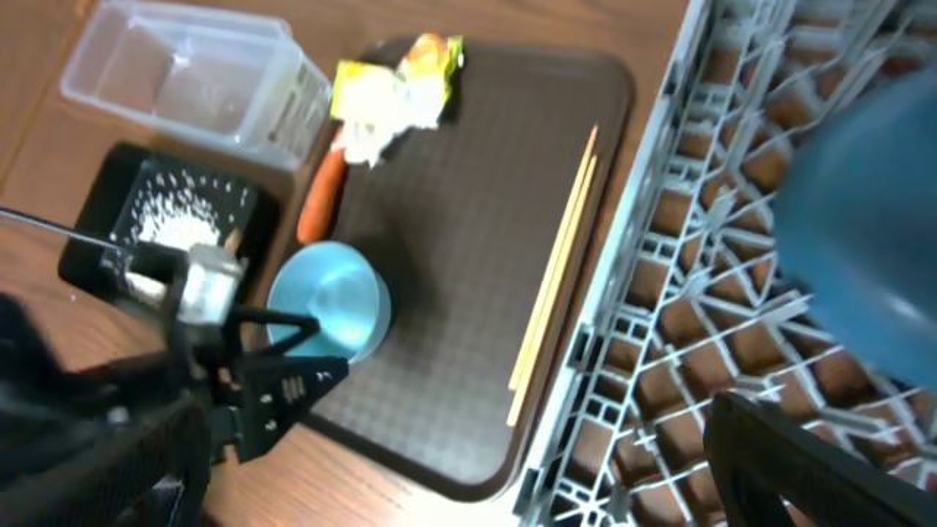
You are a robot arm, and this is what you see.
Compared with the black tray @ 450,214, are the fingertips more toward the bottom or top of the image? bottom
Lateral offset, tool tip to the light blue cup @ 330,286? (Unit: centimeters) left by 13.1 cm
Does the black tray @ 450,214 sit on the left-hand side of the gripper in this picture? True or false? true
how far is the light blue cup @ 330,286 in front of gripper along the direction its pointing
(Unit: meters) ~0.332 m
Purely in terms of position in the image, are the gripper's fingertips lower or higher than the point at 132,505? higher
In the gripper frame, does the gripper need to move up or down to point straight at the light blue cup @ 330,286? down
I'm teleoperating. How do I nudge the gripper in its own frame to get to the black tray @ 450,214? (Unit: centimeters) left by 1.6 cm, down by 7.8 cm, forward by 36.2 cm
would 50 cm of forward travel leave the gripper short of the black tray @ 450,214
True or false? false
